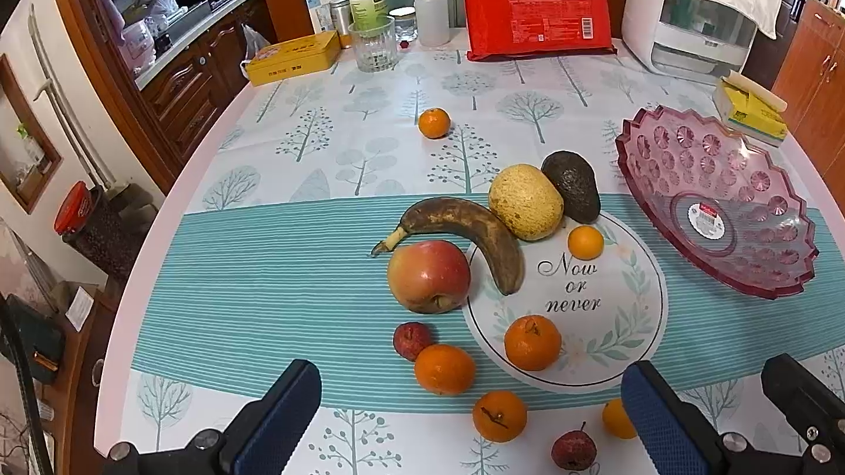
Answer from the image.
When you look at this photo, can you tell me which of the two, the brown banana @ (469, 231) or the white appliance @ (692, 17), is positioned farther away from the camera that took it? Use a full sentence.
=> From the camera's viewpoint, the farther of the brown banana @ (469, 231) and the white appliance @ (692, 17) is the white appliance.
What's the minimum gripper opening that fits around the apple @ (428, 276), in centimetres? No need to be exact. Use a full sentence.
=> The width of the apple @ (428, 276) is 7 centimetres.
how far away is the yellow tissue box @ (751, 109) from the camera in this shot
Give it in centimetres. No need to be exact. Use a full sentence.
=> The distance between the lens and the yellow tissue box @ (751, 109) is 44 centimetres.
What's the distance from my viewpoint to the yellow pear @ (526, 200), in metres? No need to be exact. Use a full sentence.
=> The range from the camera to the yellow pear @ (526, 200) is 0.31 metres.
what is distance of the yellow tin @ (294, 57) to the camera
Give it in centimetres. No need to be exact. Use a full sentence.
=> From where the picture was taken, the yellow tin @ (294, 57) is about 55 centimetres away.
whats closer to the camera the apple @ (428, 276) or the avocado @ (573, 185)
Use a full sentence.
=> The nearer to the camera, of the apple @ (428, 276) and the avocado @ (573, 185), is the apple.
